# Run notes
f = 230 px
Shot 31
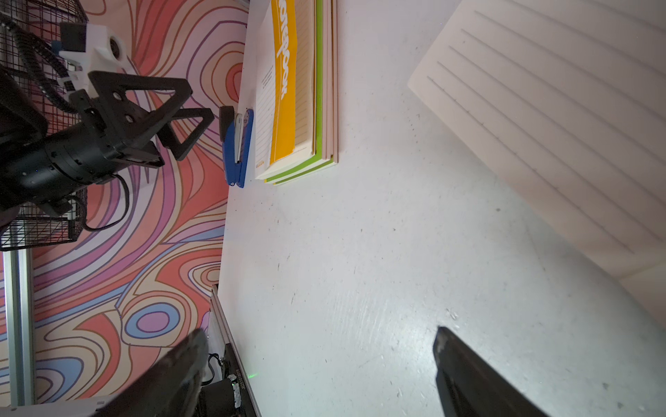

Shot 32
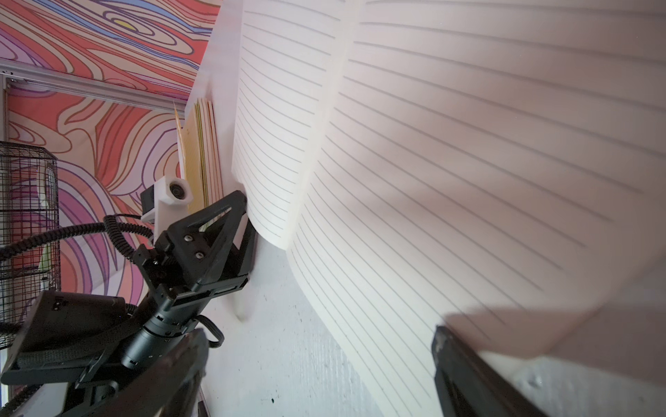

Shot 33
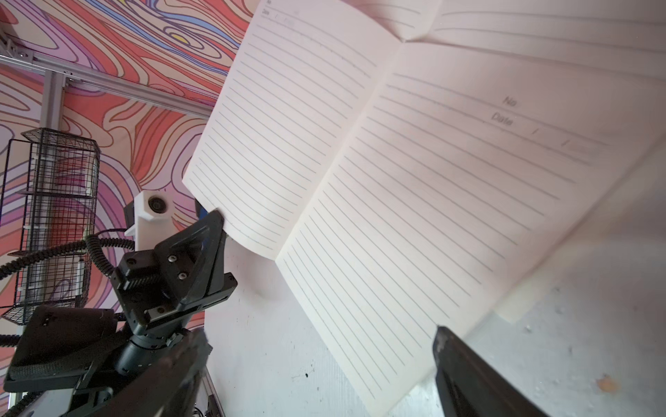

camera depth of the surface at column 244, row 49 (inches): 9.2
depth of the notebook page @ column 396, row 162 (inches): 7.0
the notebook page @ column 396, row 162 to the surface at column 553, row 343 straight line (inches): 4.9
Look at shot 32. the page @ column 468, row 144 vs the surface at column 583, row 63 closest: surface at column 583, row 63
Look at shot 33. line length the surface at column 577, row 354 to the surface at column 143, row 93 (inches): 37.1
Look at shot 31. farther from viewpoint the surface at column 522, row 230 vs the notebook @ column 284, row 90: notebook @ column 284, row 90
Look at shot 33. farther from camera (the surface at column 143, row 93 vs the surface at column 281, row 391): surface at column 143, row 93
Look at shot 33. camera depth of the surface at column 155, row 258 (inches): 9.5
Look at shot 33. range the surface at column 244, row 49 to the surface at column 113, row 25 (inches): 18.7
